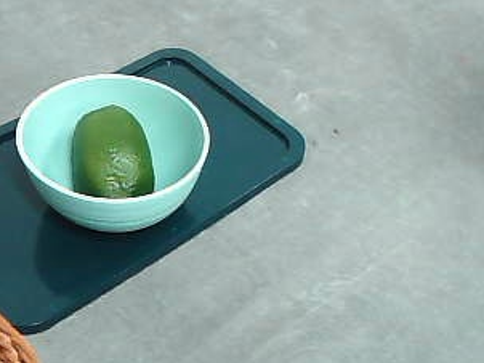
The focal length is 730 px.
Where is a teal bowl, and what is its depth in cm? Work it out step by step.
Pixel: (173, 124)
Edge pixels: (20, 153), (207, 153)
Apparent span = 207 - 20 = 187 px
Physical span: about 11.7 cm
Depth = focal length * physical span / apparent span = 730 * 11.7 / 187 = 45.7 cm
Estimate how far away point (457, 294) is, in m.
0.477
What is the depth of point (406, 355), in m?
0.444
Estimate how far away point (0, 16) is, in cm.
62.3
